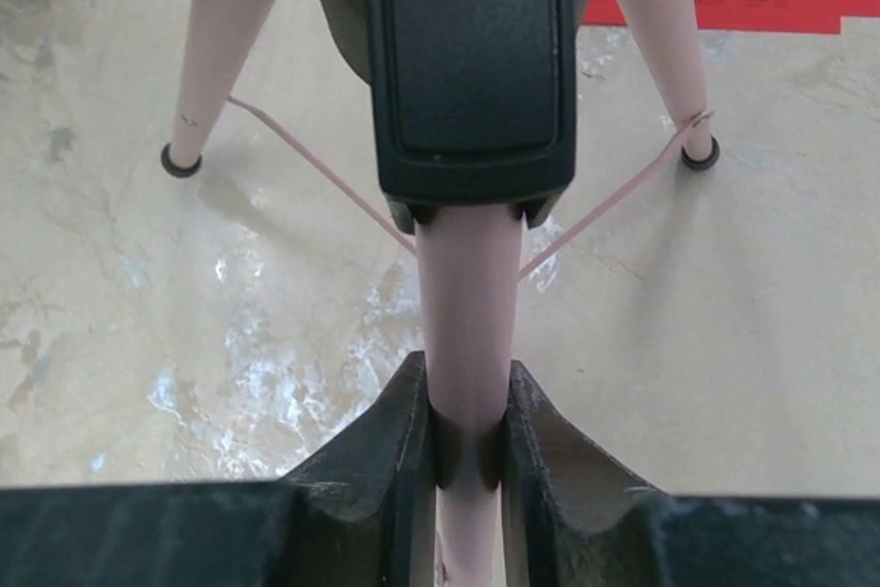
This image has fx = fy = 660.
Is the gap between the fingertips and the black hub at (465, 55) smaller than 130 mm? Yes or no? Yes
